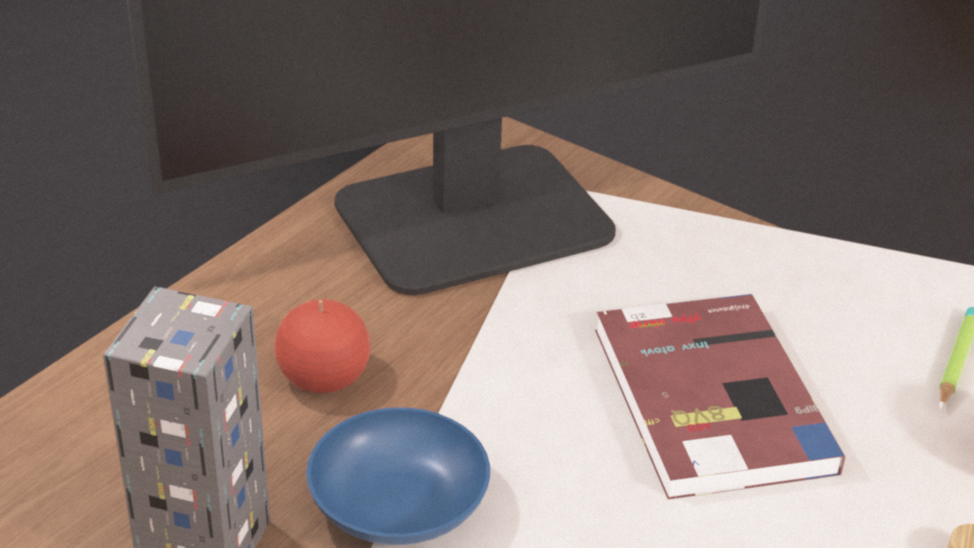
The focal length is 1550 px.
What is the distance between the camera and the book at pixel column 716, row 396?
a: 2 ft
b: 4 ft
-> b
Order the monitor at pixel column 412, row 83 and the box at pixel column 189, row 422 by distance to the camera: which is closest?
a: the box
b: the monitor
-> a
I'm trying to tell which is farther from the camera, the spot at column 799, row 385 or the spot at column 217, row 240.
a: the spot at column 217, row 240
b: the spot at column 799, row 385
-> a
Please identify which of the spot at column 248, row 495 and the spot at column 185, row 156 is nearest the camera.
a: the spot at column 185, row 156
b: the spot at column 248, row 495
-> b
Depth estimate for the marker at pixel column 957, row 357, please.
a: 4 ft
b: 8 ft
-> a
